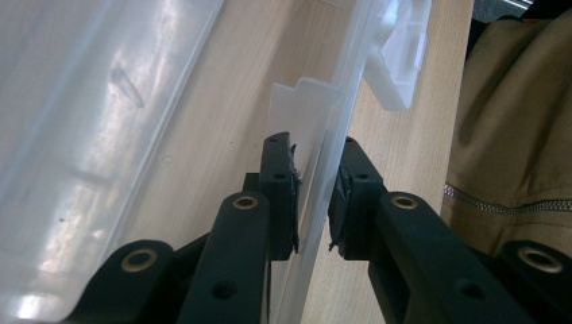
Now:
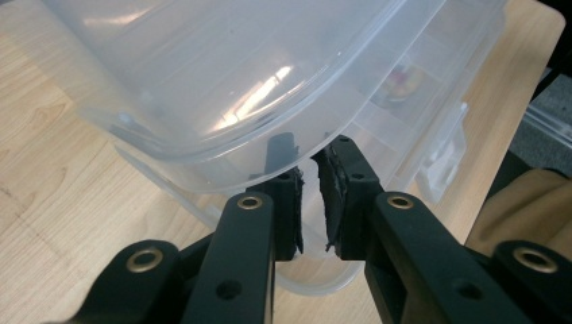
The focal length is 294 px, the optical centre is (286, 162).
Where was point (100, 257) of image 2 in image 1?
out of view
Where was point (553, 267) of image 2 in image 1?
on the gripper
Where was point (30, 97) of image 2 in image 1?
out of view
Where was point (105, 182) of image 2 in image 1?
out of view
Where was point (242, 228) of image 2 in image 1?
on the gripper
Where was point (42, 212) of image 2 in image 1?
out of view
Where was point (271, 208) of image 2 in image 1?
on the gripper
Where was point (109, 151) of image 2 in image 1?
out of view
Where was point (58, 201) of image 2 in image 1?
out of view
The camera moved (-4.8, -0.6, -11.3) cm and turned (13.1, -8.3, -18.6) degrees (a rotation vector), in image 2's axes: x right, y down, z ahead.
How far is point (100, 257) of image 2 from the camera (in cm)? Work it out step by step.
Same point in image 1: out of view, so can't triangulate
Estimated depth ≈ 25.5 cm
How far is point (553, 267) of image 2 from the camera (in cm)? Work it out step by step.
Same point in image 1: it moves with the camera, so can't triangulate
Estimated depth ≈ 5.3 cm
